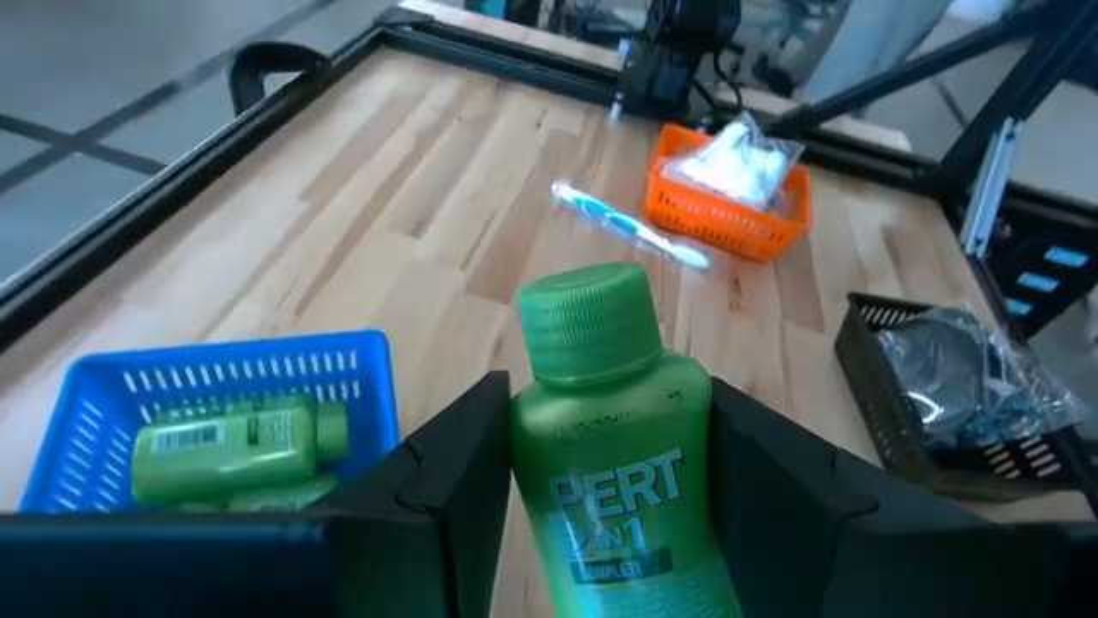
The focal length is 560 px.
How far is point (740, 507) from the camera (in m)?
0.081
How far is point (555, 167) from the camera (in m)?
0.592
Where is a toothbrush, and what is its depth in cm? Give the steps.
Position in the image: (589, 205)
Endpoints: (552, 186), (707, 266)
Size in pixels = sqrt((707 - 552)^2 + (266 - 186)^2) = 174 px
True size: about 17.2 cm
Depth = focal length * true size / size in pixels = 560 * 17.2 / 174 = 55.4 cm
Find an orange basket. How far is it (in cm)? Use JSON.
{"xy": [688, 212], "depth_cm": 51.6}
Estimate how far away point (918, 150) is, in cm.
72.3
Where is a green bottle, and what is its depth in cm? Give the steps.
Position in the image: (211, 457)
Endpoints: (233, 414), (244, 490)
Size in pixels = sqrt((244 - 233)^2 + (490 - 414)^2) = 77 px
True size: about 3.9 cm
Depth = focal length * true size / size in pixels = 560 * 3.9 / 77 = 28.4 cm
